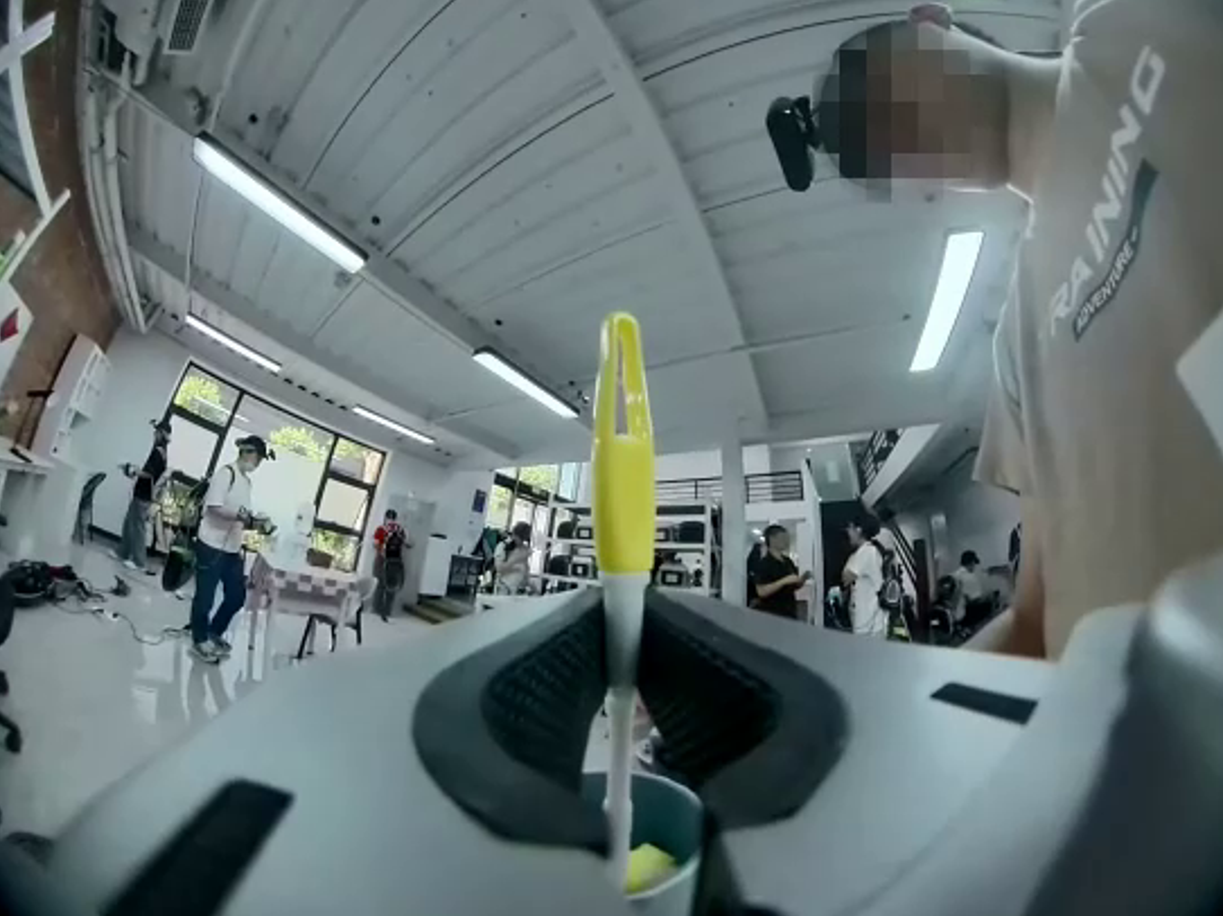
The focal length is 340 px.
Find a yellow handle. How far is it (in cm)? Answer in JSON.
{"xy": [619, 456], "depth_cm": 10.3}
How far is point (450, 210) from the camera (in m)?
1.725
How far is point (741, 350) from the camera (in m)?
2.450
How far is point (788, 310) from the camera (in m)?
2.268
